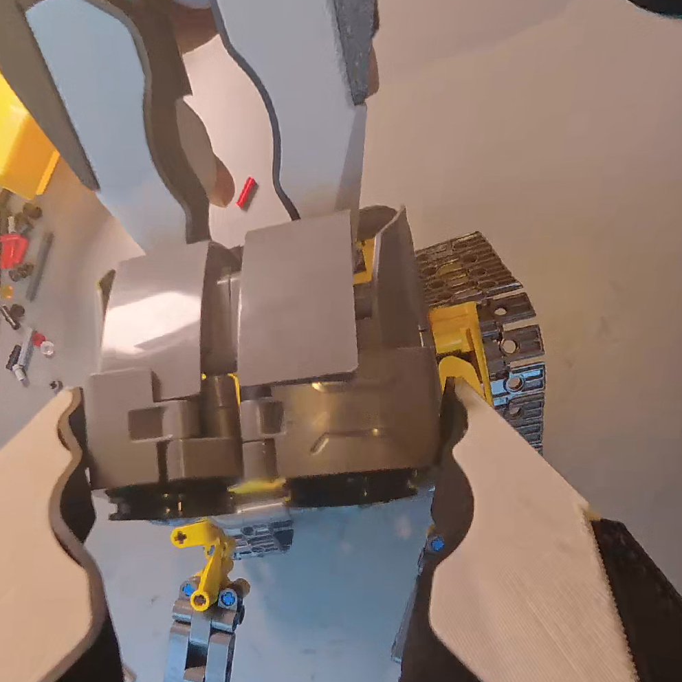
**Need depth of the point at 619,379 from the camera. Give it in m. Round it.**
0.28

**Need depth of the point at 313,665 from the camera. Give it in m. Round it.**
0.27

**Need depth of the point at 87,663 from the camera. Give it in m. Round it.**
0.06

